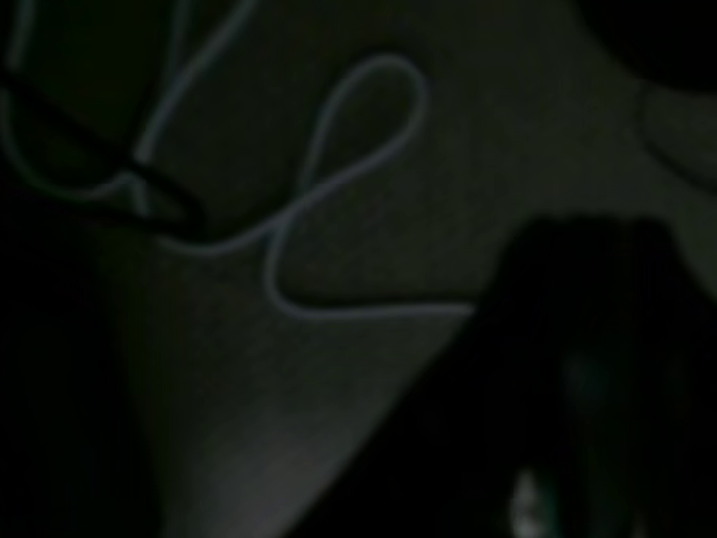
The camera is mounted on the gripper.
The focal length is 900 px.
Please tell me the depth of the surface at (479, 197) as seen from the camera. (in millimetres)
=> 542 mm.
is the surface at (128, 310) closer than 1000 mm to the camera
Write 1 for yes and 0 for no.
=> 1
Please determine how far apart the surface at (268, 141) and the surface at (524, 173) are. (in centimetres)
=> 14.3 cm.
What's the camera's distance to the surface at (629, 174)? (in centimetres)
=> 54.7 cm.
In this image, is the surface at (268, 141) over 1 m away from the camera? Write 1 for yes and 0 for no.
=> 0
